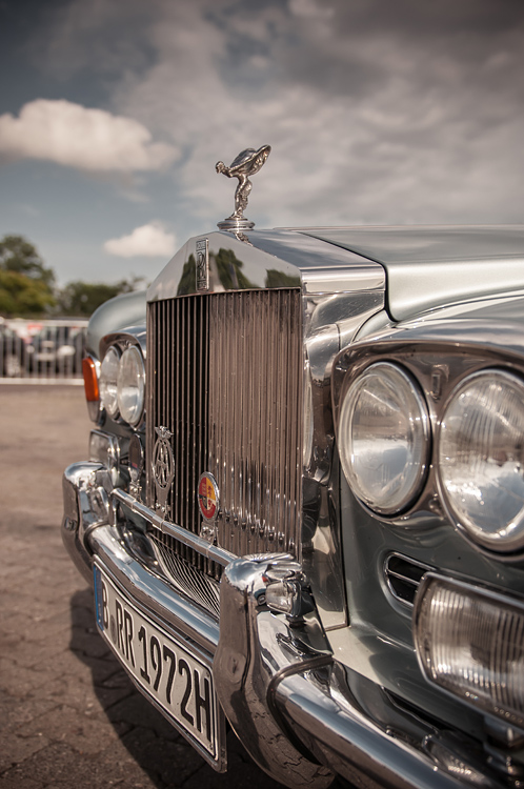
The distance of the chrome headlight rim seen at (x=423, y=441) from the white license plate seen at (x=159, y=665) is about 1.7 ft.
In this image, the depth of the chrome headlight rim seen at (x=423, y=441) is roughly 3.2 ft.
In this image, the depth of the outer round headlight seen at (x=384, y=438) is roughly 3.3 ft.
The red and yellow emblem badge has a depth from the camera of 4.4 ft.
The camera is separated from the white license plate seen at (x=159, y=665) by 4.1 ft.
The scene depth at the radiator grille surround is 4.2 ft.
The distance between the lens and the point at (x=180, y=560) is 4.6 ft.
Of the point at (x=439, y=618) and the point at (x=307, y=521), the one nearer the lens is the point at (x=439, y=618).
